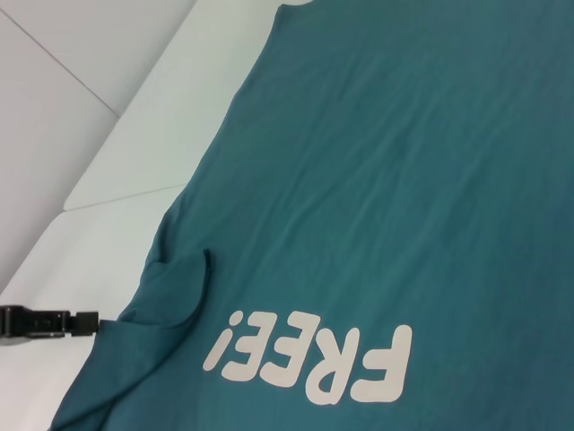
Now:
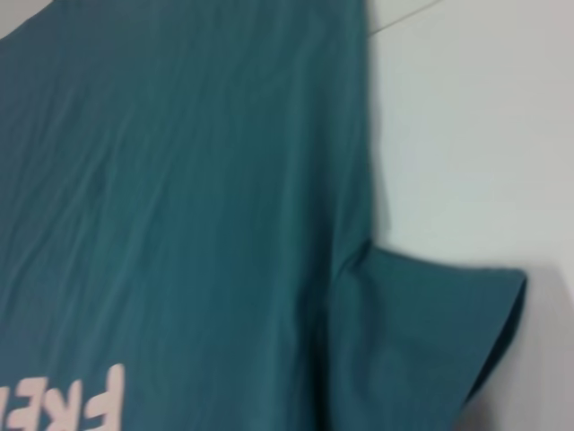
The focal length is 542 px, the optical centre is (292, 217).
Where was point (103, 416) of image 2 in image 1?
[385, 371]
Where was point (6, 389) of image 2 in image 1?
[275, 315]
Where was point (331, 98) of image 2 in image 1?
out of view
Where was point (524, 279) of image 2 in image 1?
out of view
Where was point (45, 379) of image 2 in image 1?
[319, 318]
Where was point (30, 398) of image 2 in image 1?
[301, 330]
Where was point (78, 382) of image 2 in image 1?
[356, 330]
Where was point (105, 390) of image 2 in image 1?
[389, 346]
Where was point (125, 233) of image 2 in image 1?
[427, 200]
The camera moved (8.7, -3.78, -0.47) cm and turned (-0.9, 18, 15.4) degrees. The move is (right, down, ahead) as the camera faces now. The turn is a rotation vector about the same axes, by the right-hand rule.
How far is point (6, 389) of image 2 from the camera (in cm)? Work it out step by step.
Match in image 1: (275, 315)
Lens distortion: small
Without the rotation = (275, 315) rotated by (0.9, -18, -15.4) degrees = (127, 336)
Disparity in x = 127 − 6 = 121 px
Pixels from centre = 127 − 292 = -165 px
Depth = (focal length × move right − pixels from centre × move ahead) / disparity = (542 × 8.7 − (-165) × (-0.47)) / 121 = (4715.4 − 77.55) / 121 = 4637.85 / 121 = 38.3 cm
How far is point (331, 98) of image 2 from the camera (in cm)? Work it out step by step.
Match in image 1: out of view, so can't triangulate
Depth by eye ≈ 33.7 cm
